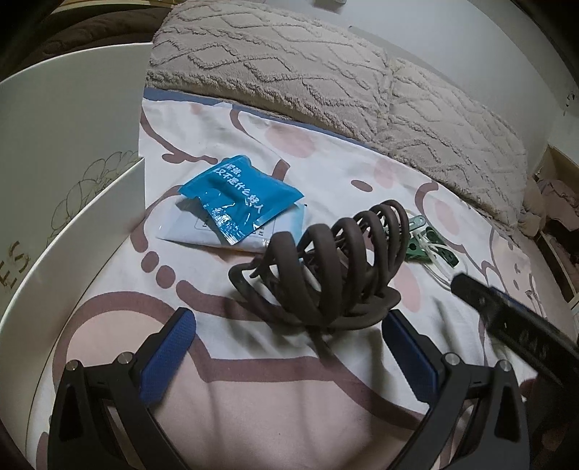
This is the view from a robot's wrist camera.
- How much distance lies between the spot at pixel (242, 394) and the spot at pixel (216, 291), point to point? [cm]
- ~5 cm
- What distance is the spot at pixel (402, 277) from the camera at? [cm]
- ~15 cm
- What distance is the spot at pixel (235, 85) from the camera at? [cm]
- ~36 cm
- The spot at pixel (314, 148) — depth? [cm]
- ~24 cm
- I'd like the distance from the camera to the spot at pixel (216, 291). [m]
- ~0.11 m
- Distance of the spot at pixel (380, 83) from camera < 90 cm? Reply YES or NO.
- YES
